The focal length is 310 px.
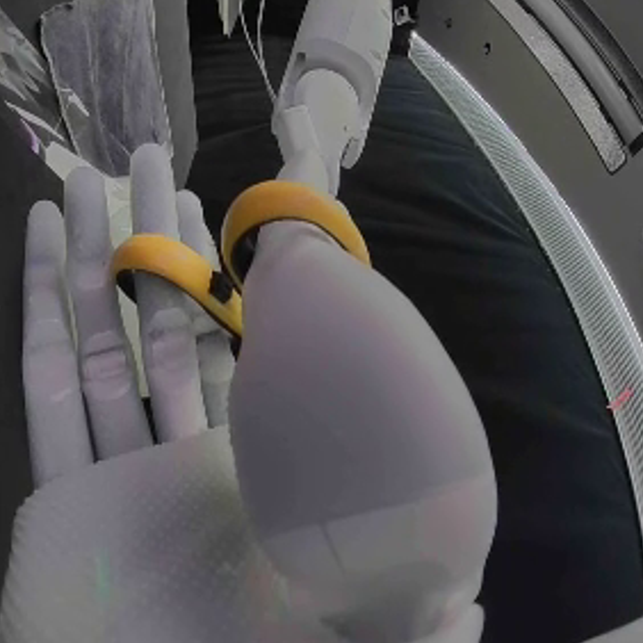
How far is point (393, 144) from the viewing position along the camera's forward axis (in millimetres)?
1594

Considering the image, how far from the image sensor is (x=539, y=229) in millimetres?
1424

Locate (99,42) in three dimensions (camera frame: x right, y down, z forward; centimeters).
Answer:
(-24.1, -24.9, 22.0)

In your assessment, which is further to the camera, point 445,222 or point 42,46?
point 445,222

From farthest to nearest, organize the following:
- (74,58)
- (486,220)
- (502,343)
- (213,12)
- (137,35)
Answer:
(213,12)
(486,220)
(502,343)
(137,35)
(74,58)

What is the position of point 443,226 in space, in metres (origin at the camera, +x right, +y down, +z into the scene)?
(0.576, -0.337, 1.358)

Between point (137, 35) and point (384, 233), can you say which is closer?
point (137, 35)

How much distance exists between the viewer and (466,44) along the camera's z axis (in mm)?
1709

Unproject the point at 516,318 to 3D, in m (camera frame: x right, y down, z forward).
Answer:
(0.842, 0.008, 1.203)

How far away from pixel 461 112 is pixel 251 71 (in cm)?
147.8

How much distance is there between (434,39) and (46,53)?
2.75 m

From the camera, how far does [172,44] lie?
17.54 inches

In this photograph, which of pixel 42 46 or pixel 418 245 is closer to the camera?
pixel 42 46

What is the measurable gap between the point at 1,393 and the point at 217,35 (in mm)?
2738

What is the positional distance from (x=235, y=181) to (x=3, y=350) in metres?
1.16

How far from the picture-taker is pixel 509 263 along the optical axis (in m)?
1.34

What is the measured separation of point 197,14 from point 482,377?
2.77 m

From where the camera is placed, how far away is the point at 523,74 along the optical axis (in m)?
1.34

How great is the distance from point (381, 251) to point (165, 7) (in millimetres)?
999

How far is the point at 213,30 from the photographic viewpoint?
195.9 cm

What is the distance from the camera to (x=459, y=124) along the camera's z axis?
1.90m

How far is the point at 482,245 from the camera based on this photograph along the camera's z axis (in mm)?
1362

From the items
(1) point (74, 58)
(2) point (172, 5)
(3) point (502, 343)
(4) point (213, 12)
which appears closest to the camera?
(1) point (74, 58)
